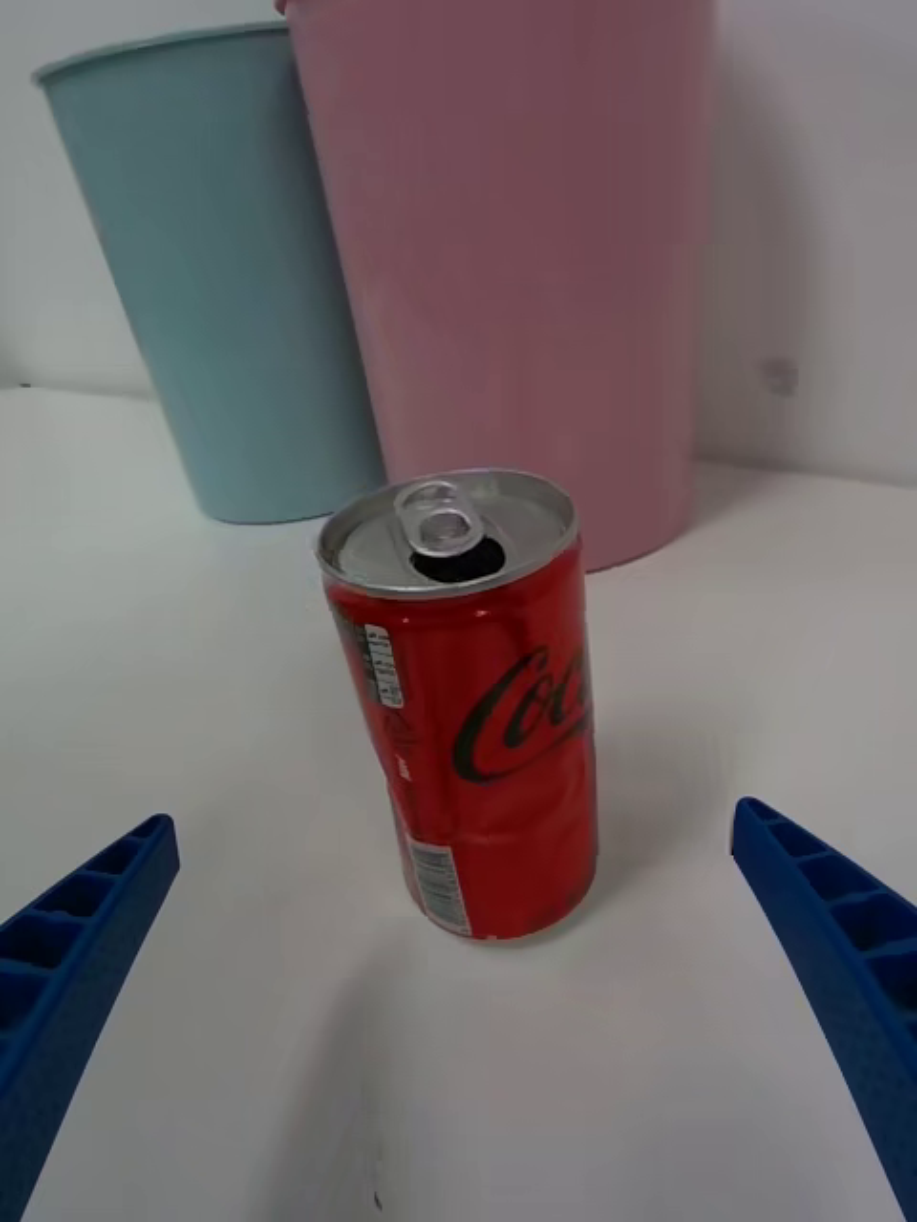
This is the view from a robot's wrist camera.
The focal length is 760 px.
Q: How long is the can? Answer in m.
A: approximately 0.112 meters
Q: How wide must the gripper open to fit around the can? Answer in m.
A: approximately 0.048 meters
Q: I'd like the distance from the camera to the can. Answer in m.
A: approximately 0.143 meters
